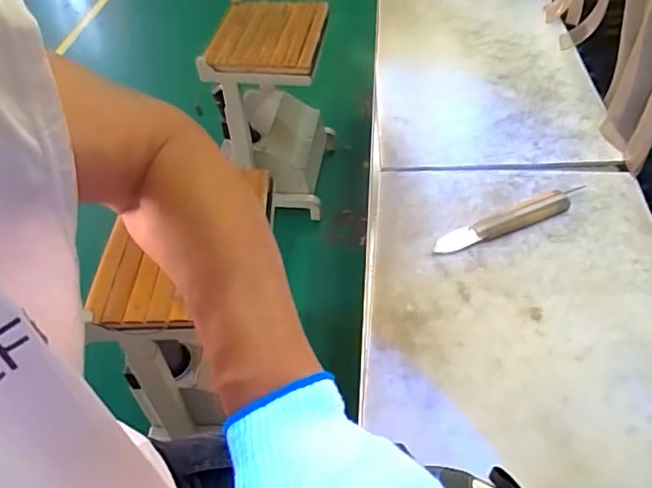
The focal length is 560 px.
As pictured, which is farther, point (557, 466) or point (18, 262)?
point (557, 466)

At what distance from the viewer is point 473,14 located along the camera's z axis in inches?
37.27

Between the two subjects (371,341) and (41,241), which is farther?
(371,341)

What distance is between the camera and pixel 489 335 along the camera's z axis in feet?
1.709

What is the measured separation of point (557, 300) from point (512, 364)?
8.6cm

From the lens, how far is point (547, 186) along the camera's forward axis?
64.8cm

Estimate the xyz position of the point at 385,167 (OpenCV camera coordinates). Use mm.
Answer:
(75, -95, 695)

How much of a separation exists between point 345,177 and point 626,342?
133.4cm

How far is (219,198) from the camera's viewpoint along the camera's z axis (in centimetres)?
37.8

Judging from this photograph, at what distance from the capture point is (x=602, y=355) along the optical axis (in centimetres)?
49.2

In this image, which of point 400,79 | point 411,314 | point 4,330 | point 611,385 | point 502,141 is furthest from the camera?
point 400,79

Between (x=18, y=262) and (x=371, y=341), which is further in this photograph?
(x=371, y=341)

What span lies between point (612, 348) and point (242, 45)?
1.395 meters

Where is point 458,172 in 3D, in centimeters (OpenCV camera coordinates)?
(16.1, -8.7, 67.6)

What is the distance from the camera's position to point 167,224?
0.364m

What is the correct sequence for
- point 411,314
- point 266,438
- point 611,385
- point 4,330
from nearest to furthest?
point 4,330 < point 266,438 < point 611,385 < point 411,314

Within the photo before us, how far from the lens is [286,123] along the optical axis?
176.5 cm

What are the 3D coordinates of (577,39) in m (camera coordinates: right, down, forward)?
(0.397, -0.323, 0.879)

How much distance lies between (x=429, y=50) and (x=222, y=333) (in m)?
0.707

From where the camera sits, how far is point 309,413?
0.311 m

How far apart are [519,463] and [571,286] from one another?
0.645ft

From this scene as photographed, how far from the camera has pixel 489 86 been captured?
80.3 cm

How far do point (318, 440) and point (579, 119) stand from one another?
0.619 metres
